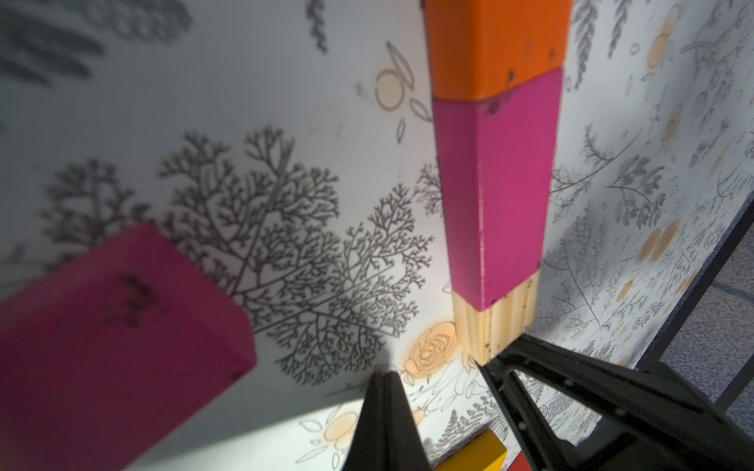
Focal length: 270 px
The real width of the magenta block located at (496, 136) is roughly thirty millimetres.
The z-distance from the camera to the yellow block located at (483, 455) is one hundred sixty-four millimetres.
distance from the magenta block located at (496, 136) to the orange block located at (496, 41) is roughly seventeen millimetres
